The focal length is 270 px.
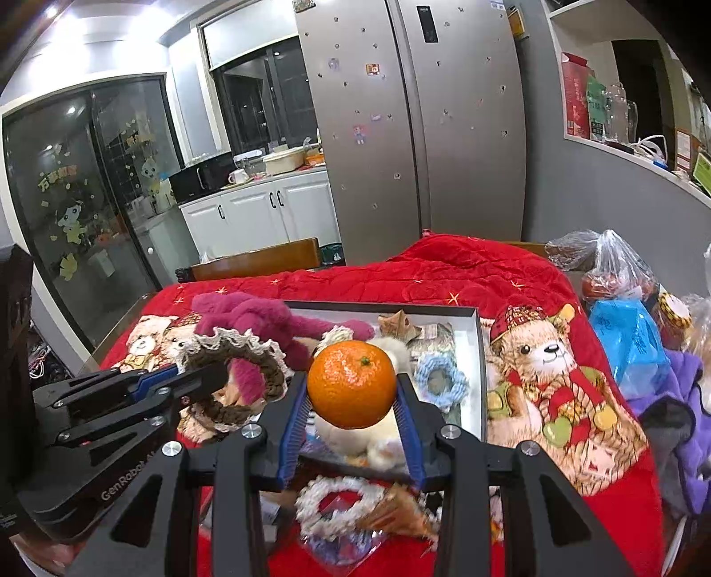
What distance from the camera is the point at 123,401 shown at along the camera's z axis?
0.390ft

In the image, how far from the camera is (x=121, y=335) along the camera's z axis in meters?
0.504

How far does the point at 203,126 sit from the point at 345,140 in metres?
1.561

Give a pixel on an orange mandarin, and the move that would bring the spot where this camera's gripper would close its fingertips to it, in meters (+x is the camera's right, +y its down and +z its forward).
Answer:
[351, 384], offset (0.000, -0.007, -0.028)

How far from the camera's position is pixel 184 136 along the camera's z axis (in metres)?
1.650

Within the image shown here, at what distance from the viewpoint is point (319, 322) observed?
0.983ft

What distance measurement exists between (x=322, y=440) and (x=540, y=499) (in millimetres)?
200

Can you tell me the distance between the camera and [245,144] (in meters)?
1.868

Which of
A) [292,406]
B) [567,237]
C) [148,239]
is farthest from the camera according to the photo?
[148,239]

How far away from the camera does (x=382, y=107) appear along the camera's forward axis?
0.873 meters

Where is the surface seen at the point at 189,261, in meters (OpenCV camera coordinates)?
(-1.416, -0.402, 2.093)

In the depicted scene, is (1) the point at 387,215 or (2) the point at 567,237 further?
(1) the point at 387,215

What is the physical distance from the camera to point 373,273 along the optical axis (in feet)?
1.575

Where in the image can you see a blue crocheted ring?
(440, 380)

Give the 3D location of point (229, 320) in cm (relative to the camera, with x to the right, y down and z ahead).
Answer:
(-12.4, 1.4, 26.1)

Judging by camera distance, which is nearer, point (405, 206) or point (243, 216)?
point (405, 206)

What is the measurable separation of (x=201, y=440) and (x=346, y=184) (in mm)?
1118

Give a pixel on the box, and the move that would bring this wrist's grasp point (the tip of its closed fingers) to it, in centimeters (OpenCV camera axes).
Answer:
(471, 351), offset (13.9, 1.5, 16.1)

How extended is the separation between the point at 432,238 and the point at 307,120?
5.871 feet

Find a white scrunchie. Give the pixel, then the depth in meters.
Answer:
(338, 502), 0.198 meters

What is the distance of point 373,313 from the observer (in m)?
0.361
